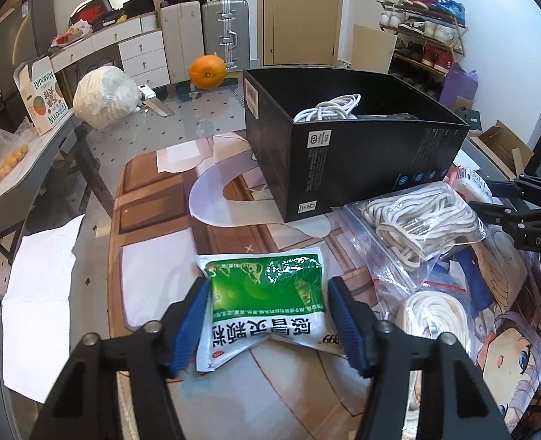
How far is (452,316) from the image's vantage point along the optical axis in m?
0.09

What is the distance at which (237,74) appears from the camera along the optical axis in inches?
16.28

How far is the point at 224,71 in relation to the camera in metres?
0.32

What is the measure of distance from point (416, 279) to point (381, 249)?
0.03 metres

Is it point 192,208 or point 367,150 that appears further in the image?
point 192,208

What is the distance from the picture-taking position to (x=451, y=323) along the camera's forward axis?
0.297ft

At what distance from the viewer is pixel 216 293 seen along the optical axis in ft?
0.37

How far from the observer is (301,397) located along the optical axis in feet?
0.29

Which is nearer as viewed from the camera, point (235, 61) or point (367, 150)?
point (367, 150)

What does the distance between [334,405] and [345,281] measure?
7.4 cm

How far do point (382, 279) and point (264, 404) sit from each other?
97 millimetres

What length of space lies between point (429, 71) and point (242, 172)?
182.6cm

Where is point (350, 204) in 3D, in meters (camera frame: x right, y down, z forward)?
(0.059, -0.012, 0.163)

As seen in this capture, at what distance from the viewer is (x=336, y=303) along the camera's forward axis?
9.8cm

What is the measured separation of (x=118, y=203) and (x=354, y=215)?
0.639 feet

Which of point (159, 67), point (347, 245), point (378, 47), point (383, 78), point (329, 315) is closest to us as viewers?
point (329, 315)

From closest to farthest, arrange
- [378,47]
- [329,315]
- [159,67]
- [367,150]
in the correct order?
1. [329,315]
2. [367,150]
3. [378,47]
4. [159,67]

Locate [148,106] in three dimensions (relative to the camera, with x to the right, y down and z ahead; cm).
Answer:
(-20.5, -19.1, 31.3)

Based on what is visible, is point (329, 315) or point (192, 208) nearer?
point (329, 315)

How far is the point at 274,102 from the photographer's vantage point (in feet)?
0.38

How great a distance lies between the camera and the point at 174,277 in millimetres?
131

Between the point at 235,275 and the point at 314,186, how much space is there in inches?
2.74

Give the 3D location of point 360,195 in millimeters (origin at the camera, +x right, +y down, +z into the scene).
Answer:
(67, -18, 160)
